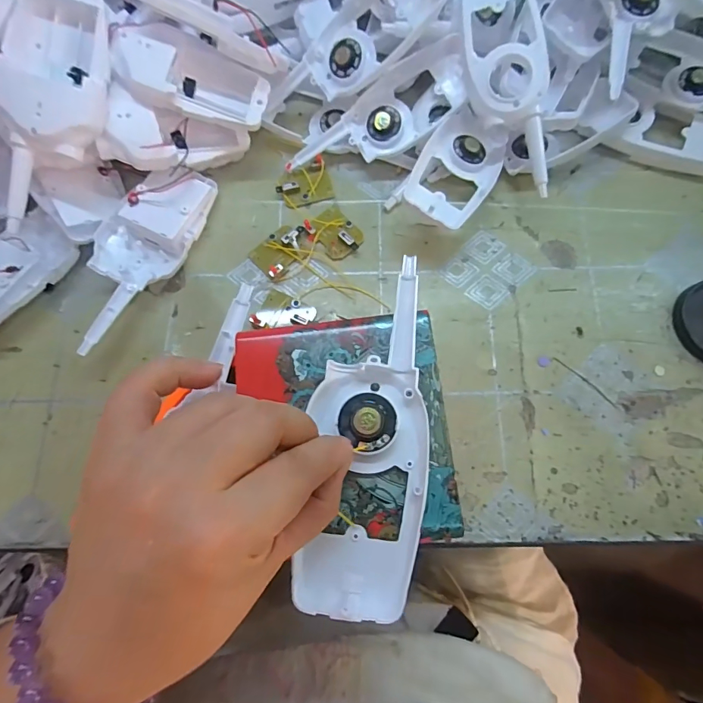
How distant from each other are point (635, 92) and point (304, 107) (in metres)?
0.282

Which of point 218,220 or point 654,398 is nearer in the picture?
point 654,398

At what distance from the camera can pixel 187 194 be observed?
34.4 centimetres

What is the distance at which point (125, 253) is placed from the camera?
350mm

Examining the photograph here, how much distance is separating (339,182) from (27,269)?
0.246m

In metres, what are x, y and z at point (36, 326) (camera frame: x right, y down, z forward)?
(-0.248, -0.019, 0.351)

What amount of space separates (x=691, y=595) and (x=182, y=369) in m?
1.115

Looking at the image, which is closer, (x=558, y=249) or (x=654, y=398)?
(x=654, y=398)

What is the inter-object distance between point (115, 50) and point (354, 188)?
7.48 inches

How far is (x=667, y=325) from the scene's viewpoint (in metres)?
0.312

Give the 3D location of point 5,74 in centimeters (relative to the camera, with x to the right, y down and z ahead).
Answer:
(-22.4, -18.0, 29.3)

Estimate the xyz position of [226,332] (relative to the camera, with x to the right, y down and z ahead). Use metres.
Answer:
(-0.071, -0.010, 0.248)

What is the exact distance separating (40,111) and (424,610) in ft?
1.458

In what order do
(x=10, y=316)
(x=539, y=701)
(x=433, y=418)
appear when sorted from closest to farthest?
(x=433, y=418), (x=539, y=701), (x=10, y=316)

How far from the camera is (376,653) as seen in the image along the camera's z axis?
0.276 metres

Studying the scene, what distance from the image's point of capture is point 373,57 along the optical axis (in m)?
0.342

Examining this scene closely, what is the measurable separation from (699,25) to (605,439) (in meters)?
0.369

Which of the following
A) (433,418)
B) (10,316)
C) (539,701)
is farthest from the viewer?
(10,316)

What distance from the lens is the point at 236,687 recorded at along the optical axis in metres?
0.269

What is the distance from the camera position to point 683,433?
0.289 m

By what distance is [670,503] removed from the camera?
0.911 ft

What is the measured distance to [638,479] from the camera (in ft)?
0.922

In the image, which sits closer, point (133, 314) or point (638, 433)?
point (638, 433)
